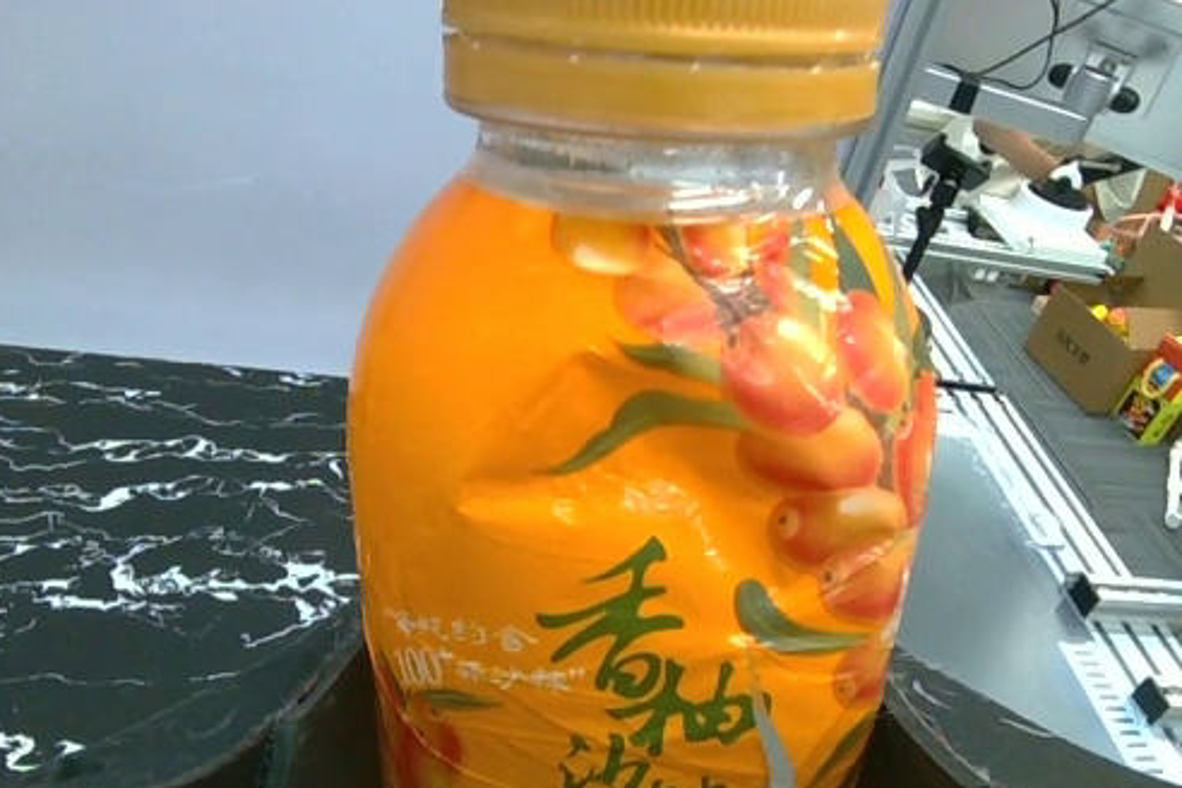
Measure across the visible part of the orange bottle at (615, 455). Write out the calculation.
True size ~ 5.7 cm
Edge pixels: (349, 455), (930, 455)
Apparent size = 930 - 349 = 581 px
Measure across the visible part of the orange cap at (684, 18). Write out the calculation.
True size ~ 3.7 cm
Edge pixels: (445, 18), (882, 18)
Apparent size = 882 - 445 = 437 px
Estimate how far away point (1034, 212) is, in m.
1.421
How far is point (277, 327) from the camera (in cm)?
85.2
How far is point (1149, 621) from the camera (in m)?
0.816
